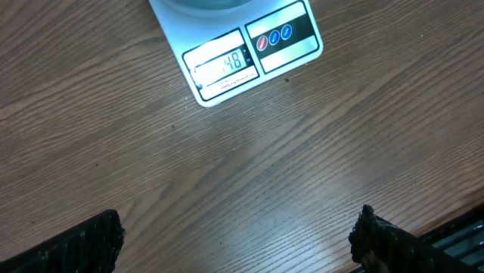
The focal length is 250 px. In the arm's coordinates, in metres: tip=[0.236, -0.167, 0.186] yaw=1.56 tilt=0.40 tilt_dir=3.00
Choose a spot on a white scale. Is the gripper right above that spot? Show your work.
White scale: at (249, 53)
Where the gripper would land: (232, 156)
Error right in the picture ≈ 0.018 m
Error up in the picture ≈ 0.114 m
Picture right, in the arm's axes = (cos(yaw), sin(yaw)) = (cos(1.56), sin(1.56)) = (0.011, 1.000)
Picture up, in the arm's axes = (-sin(yaw), cos(yaw)) = (-1.000, 0.011)
Move = error right × picture right + error up × picture up = 0.018 × (0.011, 1.000) + 0.114 × (-1.000, 0.011) = (-0.114, 0.019) m
Goal = tip + move = (0.236, -0.167) + (-0.114, 0.019) = (0.122, -0.148) m
Length of the move = √((-0.114)² + 0.019²) = 0.116 m
Lined up (within 0.02 m)? 0.116 ≥ 0.02, so no
